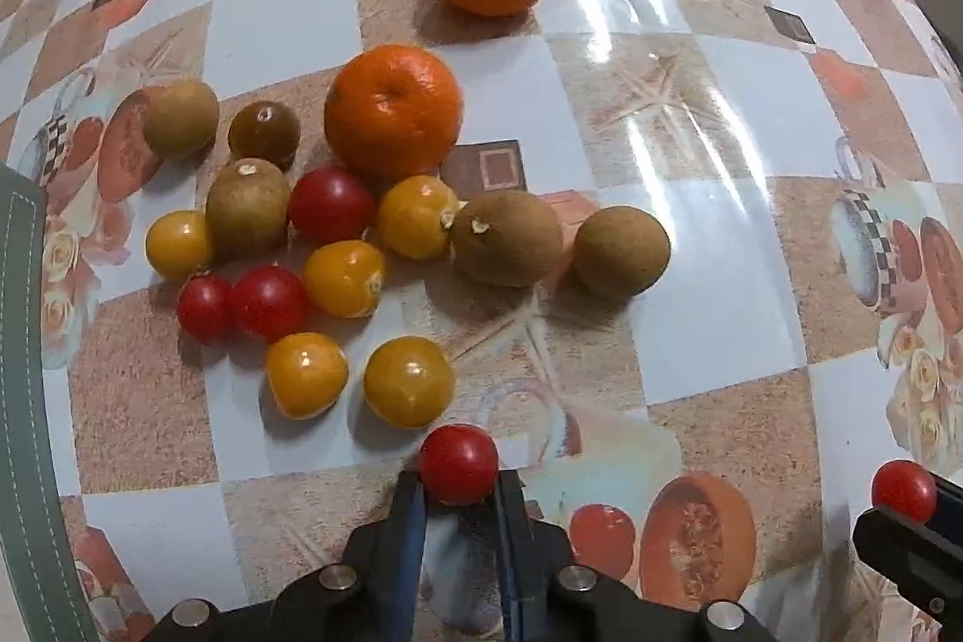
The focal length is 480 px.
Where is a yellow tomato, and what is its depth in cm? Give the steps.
Position in the image: (409, 379)
Edges: (384, 342), (431, 422)
Size in pixels = √((431 − 384)² + (422 − 342)²) = 93 px
Physical size ≈ 2.2 cm
Distance = focal length × physical size ÷ size in pixels = 480 × 2.2 ÷ 93 = 11.4 cm
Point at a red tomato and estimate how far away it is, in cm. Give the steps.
Position in the image: (456, 464)
Edges: (417, 465), (498, 465)
Size in pixels = 498 − 417 = 81 px
Physical size ≈ 1.9 cm
Distance = focal length × physical size ÷ size in pixels = 480 × 1.9 ÷ 81 = 11.3 cm
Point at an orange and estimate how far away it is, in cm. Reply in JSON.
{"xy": [396, 104], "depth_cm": 11.1}
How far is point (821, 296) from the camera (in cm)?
12.7
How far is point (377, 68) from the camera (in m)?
0.108
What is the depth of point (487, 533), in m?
0.123
